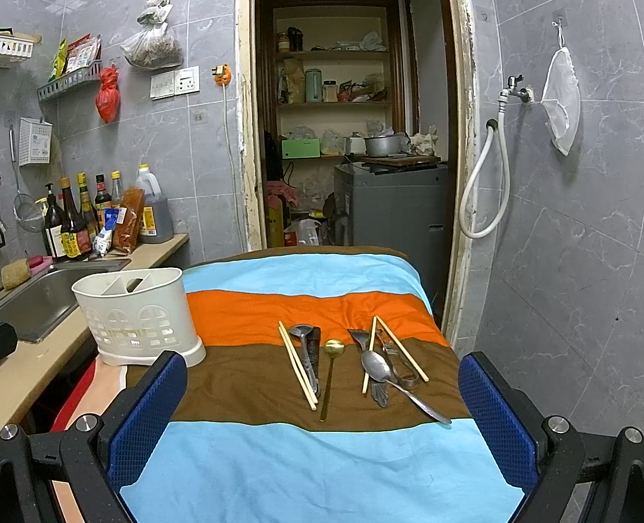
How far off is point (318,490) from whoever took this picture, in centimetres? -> around 23.4cm
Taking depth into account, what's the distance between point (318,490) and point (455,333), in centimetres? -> around 108.7cm
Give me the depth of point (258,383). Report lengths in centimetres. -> around 37.2cm
